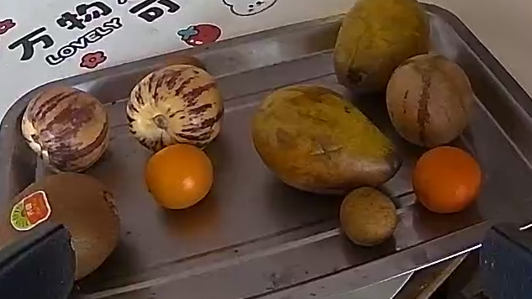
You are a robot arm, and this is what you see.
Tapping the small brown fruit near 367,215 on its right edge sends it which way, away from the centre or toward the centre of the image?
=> Toward the centre.
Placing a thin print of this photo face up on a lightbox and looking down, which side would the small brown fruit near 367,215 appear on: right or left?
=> Right.
